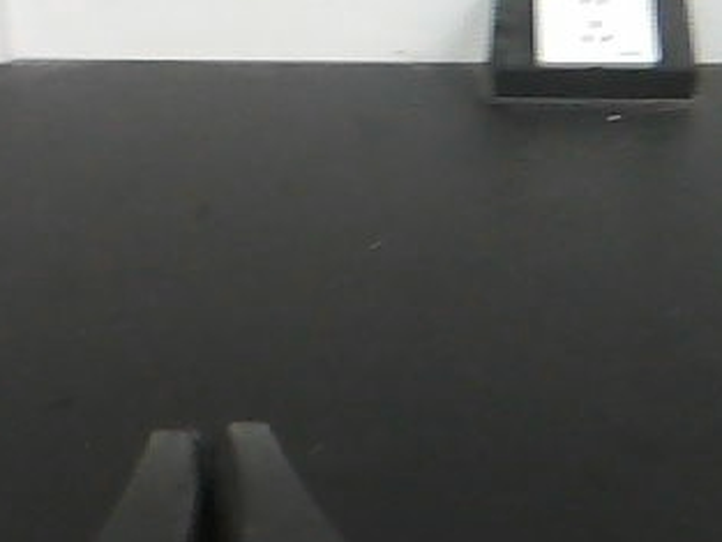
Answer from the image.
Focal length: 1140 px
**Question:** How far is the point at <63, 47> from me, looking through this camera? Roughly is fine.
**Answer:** 96 cm

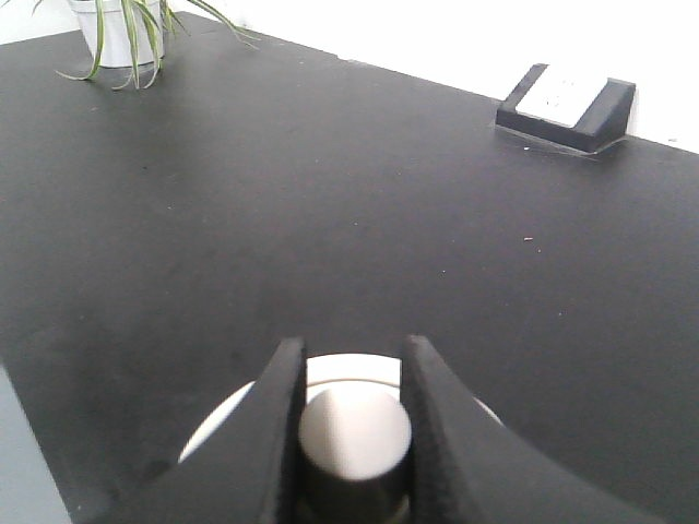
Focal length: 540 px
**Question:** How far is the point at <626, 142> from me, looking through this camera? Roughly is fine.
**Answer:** 71 cm

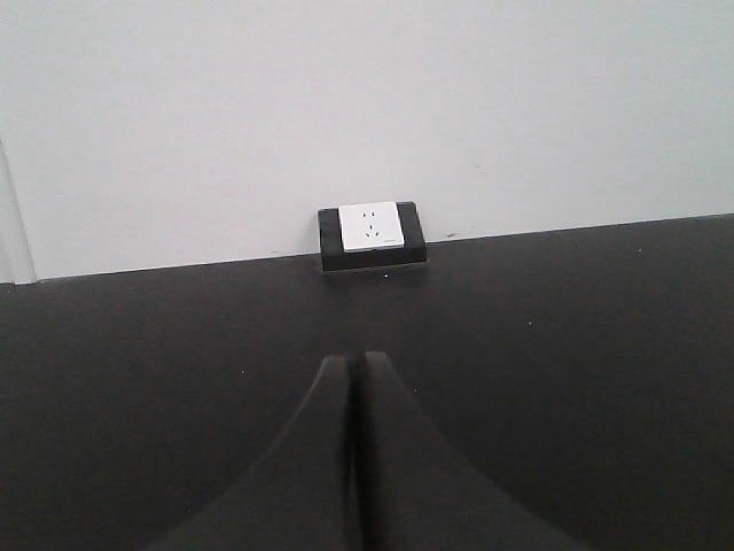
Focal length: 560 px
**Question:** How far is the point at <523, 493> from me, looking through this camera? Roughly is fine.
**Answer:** 37 cm

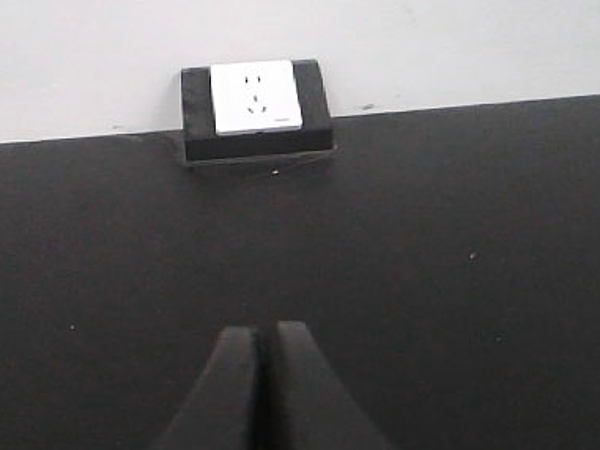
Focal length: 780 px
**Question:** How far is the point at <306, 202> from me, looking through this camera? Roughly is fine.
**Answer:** 67 cm

